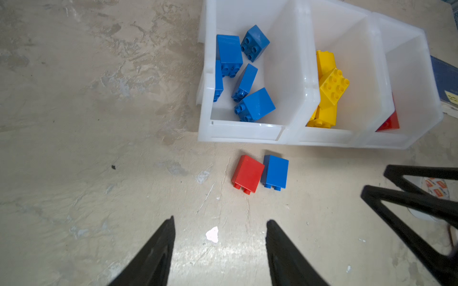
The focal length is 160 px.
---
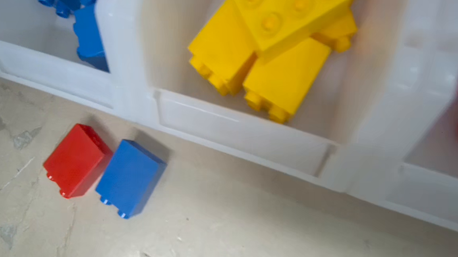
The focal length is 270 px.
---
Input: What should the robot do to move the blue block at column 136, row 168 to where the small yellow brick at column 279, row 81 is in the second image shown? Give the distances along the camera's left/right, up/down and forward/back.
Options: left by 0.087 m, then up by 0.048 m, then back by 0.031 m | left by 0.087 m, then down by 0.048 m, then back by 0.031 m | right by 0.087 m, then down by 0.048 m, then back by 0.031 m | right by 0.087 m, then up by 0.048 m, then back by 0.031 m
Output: right by 0.087 m, then up by 0.048 m, then back by 0.031 m
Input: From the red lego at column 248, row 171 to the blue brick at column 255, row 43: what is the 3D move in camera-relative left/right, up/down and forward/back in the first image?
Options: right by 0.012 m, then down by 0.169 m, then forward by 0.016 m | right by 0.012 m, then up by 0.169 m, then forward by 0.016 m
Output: right by 0.012 m, then up by 0.169 m, then forward by 0.016 m
